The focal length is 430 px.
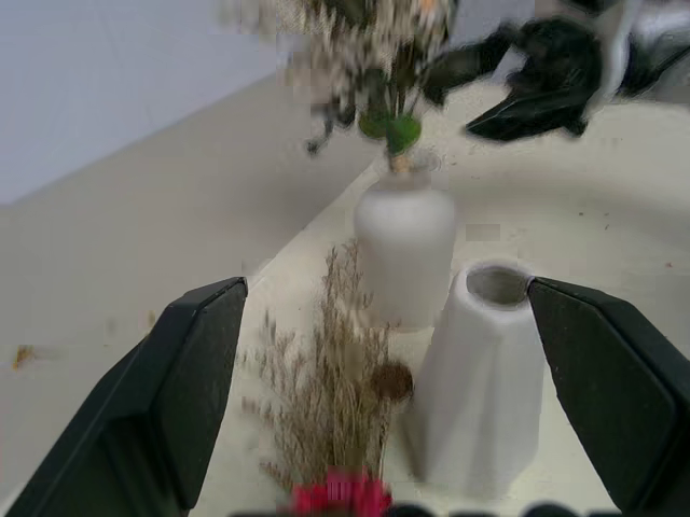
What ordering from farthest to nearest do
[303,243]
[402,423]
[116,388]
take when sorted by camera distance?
[303,243], [402,423], [116,388]

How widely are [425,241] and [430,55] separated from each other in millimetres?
116

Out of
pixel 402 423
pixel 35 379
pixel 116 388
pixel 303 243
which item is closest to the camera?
pixel 116 388

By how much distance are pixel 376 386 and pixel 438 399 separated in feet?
0.153

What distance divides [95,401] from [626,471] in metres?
0.083

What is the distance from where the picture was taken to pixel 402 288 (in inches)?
12.30

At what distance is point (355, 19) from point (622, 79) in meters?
0.186

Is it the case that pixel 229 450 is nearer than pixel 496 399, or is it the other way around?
pixel 496 399

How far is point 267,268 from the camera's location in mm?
423

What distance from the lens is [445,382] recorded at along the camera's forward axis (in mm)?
201

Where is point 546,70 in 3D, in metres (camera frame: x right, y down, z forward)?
(0.131, -0.125, 0.274)

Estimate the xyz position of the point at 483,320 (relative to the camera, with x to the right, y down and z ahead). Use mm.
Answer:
(57, 24, 174)

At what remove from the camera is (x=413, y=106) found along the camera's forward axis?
26.8 centimetres

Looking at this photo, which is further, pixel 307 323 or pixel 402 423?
pixel 307 323

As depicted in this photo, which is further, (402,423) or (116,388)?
(402,423)

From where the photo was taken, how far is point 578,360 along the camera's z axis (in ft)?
0.271

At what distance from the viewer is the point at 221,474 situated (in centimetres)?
27.0

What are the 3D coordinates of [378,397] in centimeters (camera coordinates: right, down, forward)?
(1.9, 7.9, 24.5)

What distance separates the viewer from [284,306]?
0.379 meters

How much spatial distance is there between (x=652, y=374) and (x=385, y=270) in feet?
0.796

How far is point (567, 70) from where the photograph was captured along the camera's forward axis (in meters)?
0.267

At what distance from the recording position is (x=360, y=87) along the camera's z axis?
0.844 feet

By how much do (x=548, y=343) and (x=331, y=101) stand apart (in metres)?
0.219
